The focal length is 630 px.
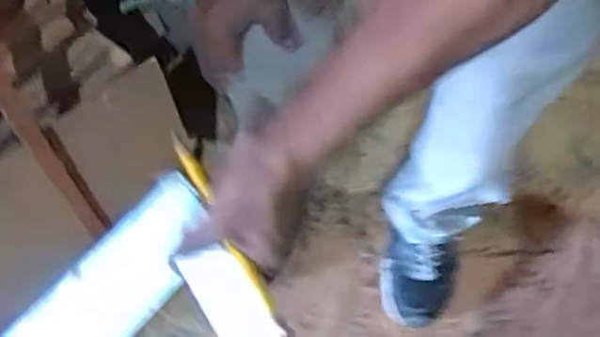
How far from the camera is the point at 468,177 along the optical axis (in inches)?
27.66

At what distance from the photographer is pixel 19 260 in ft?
2.803

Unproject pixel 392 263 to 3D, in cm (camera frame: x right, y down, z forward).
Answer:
(14.8, 15.1, 101.1)

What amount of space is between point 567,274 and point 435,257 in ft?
0.782

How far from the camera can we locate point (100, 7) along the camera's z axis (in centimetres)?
95.6

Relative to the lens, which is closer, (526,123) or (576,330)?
(526,123)

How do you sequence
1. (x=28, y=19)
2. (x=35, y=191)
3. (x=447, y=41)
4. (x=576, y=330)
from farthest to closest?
(x=576, y=330), (x=35, y=191), (x=28, y=19), (x=447, y=41)

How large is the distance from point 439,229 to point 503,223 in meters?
0.205

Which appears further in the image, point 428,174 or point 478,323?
point 478,323

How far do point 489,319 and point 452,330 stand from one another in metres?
0.063

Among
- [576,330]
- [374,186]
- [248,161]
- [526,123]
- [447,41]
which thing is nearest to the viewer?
[447,41]

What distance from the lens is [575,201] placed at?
1.084 metres

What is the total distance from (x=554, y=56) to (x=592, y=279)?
22.18 inches

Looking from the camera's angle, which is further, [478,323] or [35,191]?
[478,323]

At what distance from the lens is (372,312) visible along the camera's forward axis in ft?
3.242

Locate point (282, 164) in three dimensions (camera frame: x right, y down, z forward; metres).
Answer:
(-0.011, -0.003, 0.409)

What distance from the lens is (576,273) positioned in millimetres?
1028

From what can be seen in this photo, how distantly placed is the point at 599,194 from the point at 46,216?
35.29 inches

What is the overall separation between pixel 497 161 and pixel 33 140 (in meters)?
0.529

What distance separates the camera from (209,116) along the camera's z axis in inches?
40.18

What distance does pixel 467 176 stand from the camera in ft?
2.313

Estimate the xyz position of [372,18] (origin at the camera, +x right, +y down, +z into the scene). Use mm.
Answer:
(44, -90, 378)

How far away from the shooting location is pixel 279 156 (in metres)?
0.409
